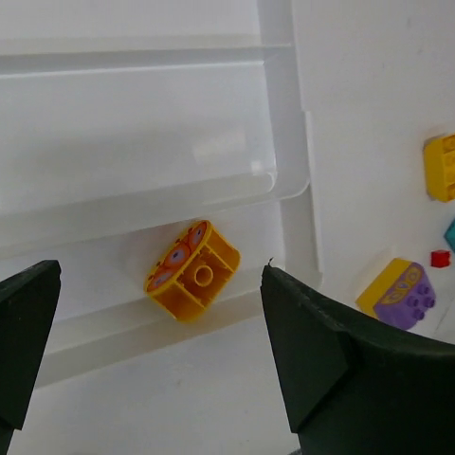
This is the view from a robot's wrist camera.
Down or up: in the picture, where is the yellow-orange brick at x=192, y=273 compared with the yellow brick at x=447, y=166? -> down
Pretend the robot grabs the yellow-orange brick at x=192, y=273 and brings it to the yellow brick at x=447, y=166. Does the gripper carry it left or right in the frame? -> right
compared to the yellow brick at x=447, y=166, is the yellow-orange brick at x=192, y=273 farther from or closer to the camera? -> closer
